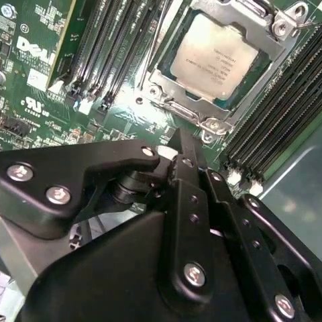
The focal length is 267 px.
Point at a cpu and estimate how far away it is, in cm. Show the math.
Position in the image: (218, 57)
Edge pixels: (195, 92), (231, 26)
Apparent size = sqrt((231 - 195)^2 + (92 - 26)^2) = 75 px
Physical size: about 4.3 cm
Distance from the camera = focal length * physical size / apparent size = 267 * 4.3 / 75 = 15.3 cm
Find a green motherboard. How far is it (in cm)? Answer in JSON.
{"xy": [33, 87], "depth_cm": 18.3}
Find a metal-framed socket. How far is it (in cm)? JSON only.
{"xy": [274, 30], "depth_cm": 15.4}
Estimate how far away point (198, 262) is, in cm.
6.9
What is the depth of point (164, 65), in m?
0.167
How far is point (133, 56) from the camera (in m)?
0.168
